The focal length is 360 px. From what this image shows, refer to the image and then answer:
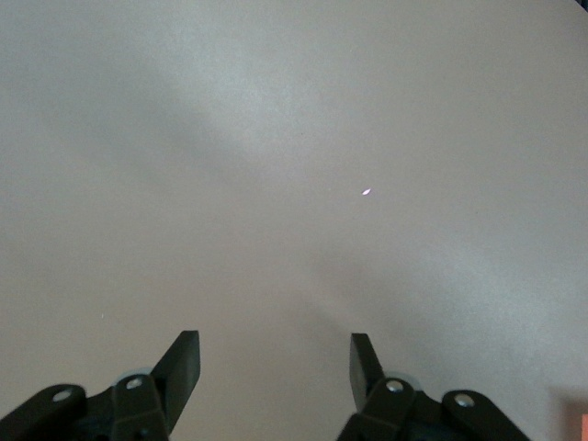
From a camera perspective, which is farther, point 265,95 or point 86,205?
point 86,205

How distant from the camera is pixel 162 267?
1.274ft

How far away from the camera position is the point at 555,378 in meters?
0.364

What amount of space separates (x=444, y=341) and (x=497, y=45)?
0.296 meters

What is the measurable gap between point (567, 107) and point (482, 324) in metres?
0.225

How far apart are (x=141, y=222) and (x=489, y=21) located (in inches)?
15.79

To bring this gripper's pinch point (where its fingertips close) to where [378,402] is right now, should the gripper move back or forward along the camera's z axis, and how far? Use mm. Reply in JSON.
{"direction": "back", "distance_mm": 61}

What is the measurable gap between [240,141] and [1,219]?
11.36 inches

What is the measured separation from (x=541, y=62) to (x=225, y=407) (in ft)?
1.576

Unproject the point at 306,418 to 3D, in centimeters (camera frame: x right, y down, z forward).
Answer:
(1.1, 21.6, 39.3)

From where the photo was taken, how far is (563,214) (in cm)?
34.5

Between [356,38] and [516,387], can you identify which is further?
[516,387]

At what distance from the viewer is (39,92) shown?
0.378 meters

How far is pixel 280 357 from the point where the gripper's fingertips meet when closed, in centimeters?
23.9

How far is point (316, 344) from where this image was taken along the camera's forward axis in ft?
1.256

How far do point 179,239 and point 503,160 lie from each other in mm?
340

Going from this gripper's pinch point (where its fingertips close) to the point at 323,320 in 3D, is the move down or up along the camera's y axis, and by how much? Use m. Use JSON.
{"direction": "down", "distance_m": 0.040}

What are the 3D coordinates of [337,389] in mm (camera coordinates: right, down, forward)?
(44, 179, 386)

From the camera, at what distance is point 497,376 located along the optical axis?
0.369 m

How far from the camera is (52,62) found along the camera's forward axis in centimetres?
37.3

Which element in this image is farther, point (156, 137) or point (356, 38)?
point (156, 137)

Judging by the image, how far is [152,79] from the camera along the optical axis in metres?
0.366

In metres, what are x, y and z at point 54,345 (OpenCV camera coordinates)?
(-0.282, 0.142, 0.411)

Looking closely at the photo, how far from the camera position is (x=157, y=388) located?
116 mm

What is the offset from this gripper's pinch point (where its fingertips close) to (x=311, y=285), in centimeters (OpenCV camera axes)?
(2.6, 0.2, 21.2)
